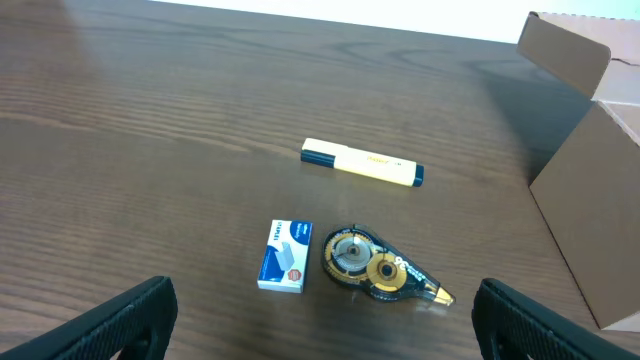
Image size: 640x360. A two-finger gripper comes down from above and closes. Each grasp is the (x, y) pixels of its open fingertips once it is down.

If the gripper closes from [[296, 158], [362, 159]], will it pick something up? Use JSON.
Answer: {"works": false, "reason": "finger_hits_object"}

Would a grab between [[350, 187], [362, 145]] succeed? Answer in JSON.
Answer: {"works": true}

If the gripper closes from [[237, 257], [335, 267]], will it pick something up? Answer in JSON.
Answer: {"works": true}

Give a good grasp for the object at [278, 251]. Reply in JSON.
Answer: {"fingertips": [[251, 254], [322, 263]]}

